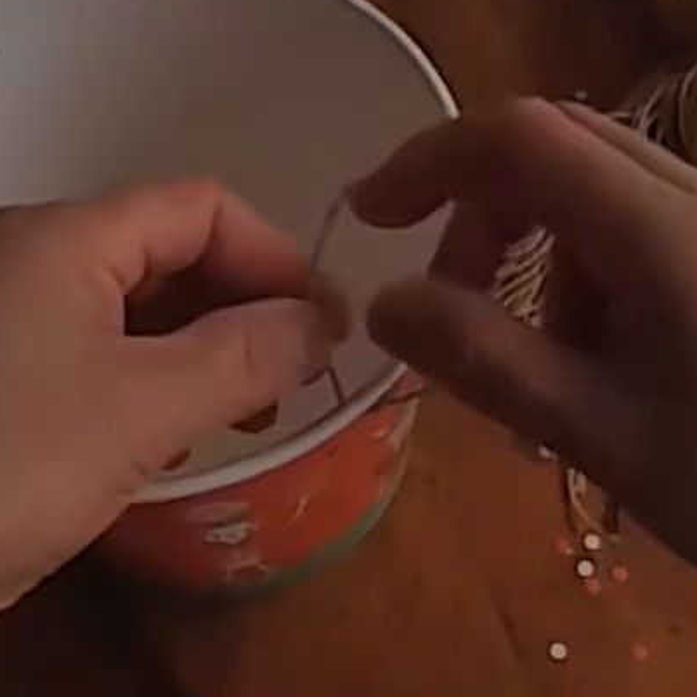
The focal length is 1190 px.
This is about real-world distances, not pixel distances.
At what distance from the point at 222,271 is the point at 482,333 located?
62 mm

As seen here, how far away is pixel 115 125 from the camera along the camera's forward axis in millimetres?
375

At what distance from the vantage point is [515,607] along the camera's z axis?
0.380m

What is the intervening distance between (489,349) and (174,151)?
0.613 ft

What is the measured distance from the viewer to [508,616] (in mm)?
378

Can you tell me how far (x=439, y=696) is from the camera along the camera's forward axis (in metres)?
0.368

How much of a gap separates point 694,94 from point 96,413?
0.948ft

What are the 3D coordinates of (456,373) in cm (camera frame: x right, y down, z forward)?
(2.2, 0.5, 23.4)

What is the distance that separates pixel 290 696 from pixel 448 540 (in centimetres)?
7.1

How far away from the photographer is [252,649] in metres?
0.380

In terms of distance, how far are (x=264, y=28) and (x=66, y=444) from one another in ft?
0.687

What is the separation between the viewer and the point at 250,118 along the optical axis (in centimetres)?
39.1

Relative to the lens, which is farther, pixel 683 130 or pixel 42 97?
pixel 683 130

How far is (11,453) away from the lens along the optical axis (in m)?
0.206

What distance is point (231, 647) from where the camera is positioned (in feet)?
1.249

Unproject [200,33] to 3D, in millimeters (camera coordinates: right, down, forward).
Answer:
(-45, -97, 377)

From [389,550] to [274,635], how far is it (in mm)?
46

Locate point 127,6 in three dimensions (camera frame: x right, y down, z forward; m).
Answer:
(-0.065, -0.101, 0.364)

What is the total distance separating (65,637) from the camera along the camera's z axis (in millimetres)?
384
